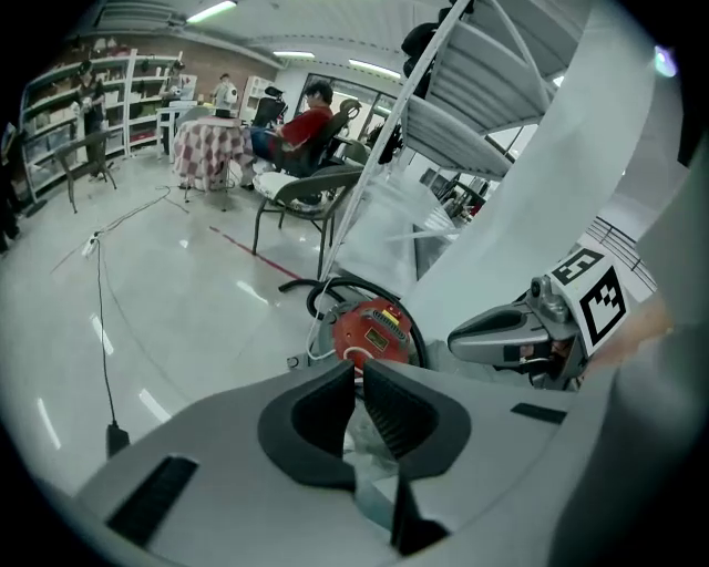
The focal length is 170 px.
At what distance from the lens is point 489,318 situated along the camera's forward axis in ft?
0.57

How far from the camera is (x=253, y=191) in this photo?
57.10 inches

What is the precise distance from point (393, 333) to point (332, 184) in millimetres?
630

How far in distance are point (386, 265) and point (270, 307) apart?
76.2 cm

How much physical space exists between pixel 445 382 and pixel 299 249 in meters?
1.20

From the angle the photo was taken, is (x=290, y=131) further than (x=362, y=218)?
No

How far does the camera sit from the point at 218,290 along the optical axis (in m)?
0.70

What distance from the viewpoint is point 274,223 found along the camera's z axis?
1233 mm

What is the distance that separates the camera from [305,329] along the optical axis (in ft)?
2.54

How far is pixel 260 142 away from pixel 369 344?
171.4 cm

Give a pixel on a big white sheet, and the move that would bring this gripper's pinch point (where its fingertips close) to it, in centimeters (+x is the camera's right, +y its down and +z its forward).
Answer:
(500, 222), offset (44.3, -23.0, 30.2)

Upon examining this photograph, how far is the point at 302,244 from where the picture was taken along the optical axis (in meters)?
1.20

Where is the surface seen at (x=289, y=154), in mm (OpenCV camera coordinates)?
(-562, -1057, 1175)

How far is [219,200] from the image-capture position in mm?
1135

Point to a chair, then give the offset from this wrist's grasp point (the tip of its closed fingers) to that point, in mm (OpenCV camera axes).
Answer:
(300,188), offset (-238, -430, 522)

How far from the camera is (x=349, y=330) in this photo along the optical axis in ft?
1.30

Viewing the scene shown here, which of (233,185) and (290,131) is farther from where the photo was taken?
(233,185)

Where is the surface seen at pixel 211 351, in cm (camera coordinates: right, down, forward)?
(-58.5, 29.7, 51.8)

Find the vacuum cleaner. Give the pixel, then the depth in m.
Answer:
[373,332], 0.420 m

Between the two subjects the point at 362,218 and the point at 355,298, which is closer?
the point at 355,298
